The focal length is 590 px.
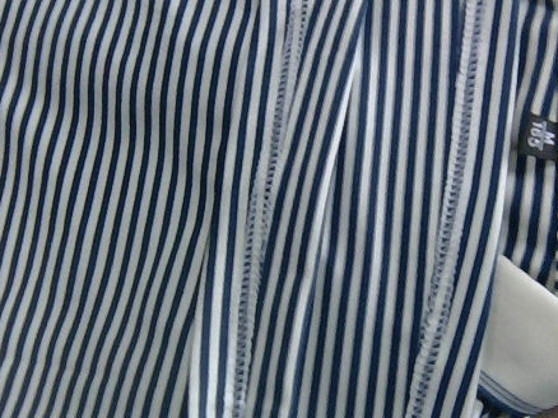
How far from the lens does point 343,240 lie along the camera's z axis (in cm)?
20.3

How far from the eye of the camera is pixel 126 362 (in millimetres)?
206

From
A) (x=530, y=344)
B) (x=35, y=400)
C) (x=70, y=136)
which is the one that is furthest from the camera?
(x=70, y=136)

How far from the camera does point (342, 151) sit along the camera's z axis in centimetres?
20.8

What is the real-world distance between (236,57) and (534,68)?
0.354 ft

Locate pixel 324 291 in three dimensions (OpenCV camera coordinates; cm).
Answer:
(1.6, 2.8, 20.1)

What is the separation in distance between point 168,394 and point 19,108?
0.405 feet

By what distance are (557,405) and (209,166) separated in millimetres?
147

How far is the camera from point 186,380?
0.658 ft

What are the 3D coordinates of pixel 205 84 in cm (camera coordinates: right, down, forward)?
(-2.7, -4.6, 22.2)

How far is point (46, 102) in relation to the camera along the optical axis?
23.6cm

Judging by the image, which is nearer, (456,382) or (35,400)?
(456,382)

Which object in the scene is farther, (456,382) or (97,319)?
(97,319)

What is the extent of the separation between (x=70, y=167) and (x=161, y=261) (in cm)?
5.1

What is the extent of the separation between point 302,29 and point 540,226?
11.0cm

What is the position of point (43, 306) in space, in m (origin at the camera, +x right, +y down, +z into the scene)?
(-0.085, 0.036, 0.219)

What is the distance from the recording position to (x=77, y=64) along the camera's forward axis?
0.23 m

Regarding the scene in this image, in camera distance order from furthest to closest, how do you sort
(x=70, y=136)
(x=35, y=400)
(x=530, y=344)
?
(x=70, y=136)
(x=35, y=400)
(x=530, y=344)

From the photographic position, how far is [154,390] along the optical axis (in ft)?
0.66

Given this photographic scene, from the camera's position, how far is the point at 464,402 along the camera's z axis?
0.19m

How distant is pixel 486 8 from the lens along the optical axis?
213mm

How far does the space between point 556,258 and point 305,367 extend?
0.09m

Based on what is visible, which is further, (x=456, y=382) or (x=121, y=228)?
(x=121, y=228)
